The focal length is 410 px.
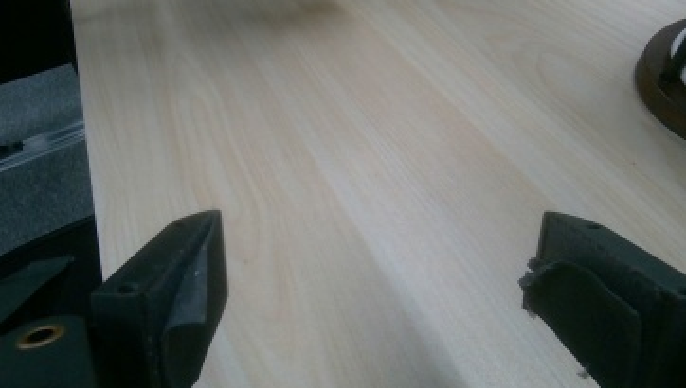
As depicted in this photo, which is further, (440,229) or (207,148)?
(207,148)

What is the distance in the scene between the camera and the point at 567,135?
0.201 m

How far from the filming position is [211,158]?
0.215 meters

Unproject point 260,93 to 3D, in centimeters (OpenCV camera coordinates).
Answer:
(-4.8, -5.9, 24.3)

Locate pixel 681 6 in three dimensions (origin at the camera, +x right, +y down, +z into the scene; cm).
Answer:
(20.8, -11.5, 25.6)

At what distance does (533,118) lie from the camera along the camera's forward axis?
210 mm

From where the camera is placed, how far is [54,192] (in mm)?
1062

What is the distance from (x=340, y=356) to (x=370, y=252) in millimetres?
44

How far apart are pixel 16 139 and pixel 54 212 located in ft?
1.182

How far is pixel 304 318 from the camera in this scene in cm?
15.8

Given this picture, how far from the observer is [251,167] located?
208 millimetres

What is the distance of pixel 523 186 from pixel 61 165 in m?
1.265

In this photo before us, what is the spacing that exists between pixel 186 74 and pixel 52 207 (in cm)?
100.5

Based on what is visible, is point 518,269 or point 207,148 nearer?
point 518,269

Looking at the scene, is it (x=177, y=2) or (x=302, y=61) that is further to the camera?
(x=177, y=2)

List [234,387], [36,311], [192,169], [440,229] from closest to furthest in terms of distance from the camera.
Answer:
[234,387]
[440,229]
[192,169]
[36,311]

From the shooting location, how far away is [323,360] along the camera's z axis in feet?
0.483

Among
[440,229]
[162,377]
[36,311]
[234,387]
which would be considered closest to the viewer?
[162,377]

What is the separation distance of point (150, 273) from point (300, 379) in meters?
0.094

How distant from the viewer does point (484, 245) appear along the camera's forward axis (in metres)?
0.169

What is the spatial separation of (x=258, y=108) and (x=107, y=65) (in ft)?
0.410

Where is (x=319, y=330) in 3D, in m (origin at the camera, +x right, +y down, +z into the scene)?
(-0.009, 0.052, 0.154)

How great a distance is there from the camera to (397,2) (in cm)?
29.0
